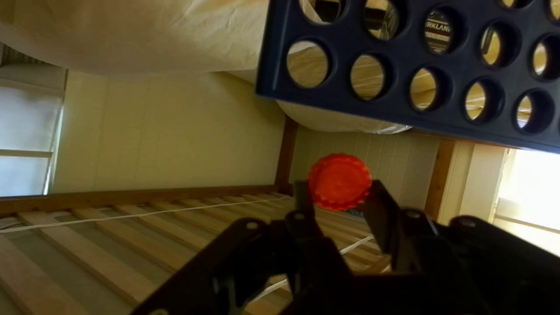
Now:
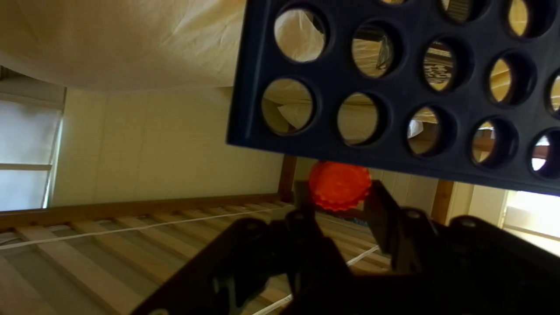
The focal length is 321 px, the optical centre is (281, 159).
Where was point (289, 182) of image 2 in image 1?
[286, 173]
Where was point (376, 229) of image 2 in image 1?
on the gripper
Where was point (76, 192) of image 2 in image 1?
[76, 180]
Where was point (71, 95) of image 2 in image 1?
[71, 83]
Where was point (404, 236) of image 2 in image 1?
on the gripper
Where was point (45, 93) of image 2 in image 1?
[46, 81]
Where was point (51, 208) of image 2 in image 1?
[52, 194]
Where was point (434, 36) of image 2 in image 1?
[435, 4]
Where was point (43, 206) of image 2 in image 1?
[44, 193]
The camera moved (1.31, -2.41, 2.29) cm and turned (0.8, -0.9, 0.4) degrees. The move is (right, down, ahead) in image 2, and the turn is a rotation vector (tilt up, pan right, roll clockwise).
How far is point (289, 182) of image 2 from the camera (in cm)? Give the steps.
In image 1: (286, 173)
Lens distortion: small
With the camera's turn undone = (286, 173) rotated by (-0.8, 0.9, -0.4) degrees = (291, 177)
Parallax in y = 177 - 182 = -5 px, too small to triangulate
Depth by eye ~ 206.6 cm
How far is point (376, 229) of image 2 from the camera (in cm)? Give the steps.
In image 1: it moves with the camera, so can't triangulate
Depth by eye ~ 14.8 cm
